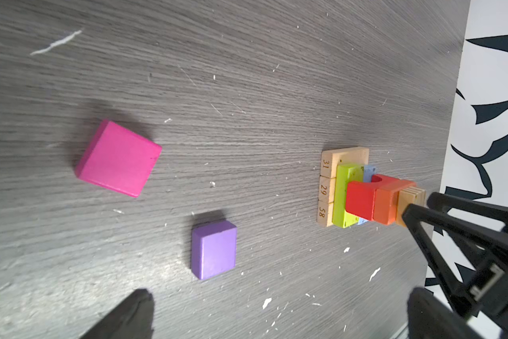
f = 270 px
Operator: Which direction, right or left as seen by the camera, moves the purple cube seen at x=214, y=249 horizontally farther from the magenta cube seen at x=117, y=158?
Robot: Right.
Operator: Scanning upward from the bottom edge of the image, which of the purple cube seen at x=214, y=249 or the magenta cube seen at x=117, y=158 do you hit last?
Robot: The magenta cube.
